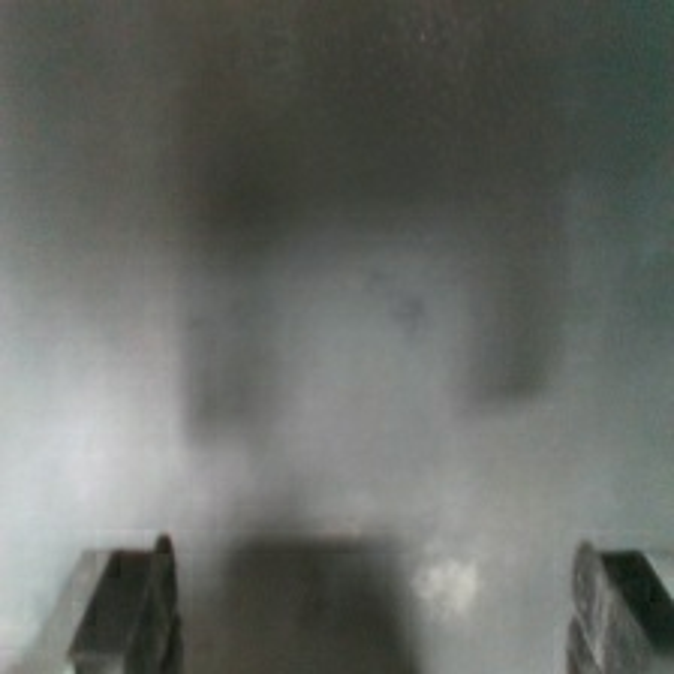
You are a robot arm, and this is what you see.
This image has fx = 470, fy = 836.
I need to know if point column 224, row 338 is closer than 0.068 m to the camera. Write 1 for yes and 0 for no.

0

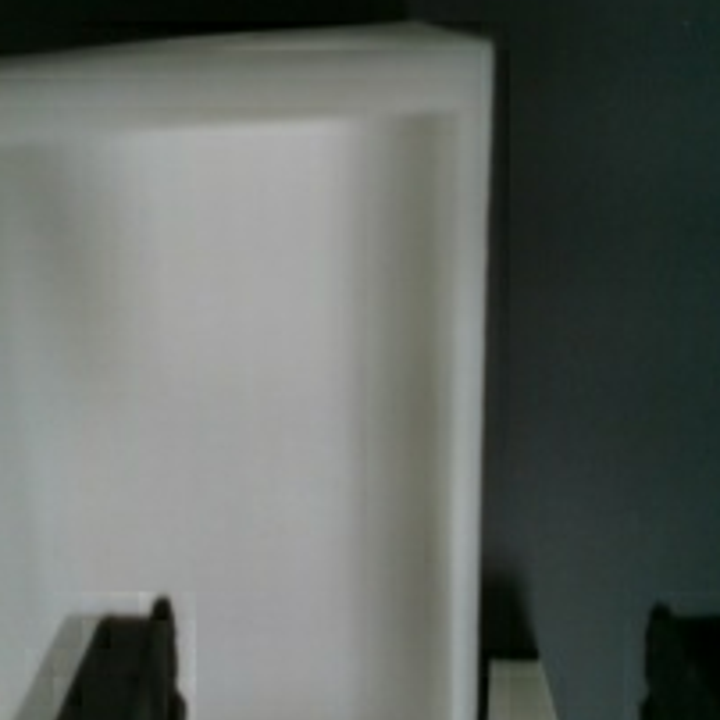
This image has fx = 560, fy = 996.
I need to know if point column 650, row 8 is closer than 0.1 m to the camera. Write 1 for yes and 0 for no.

0

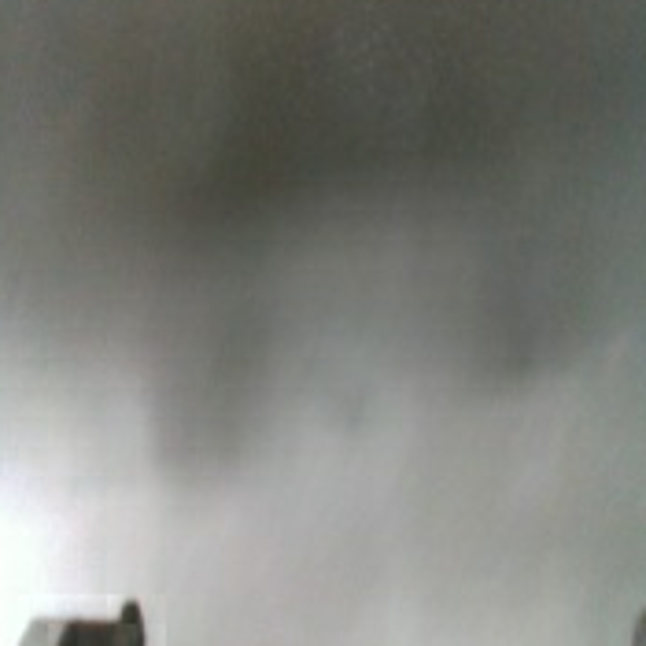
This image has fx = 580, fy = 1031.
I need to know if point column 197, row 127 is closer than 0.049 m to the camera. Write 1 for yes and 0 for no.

0

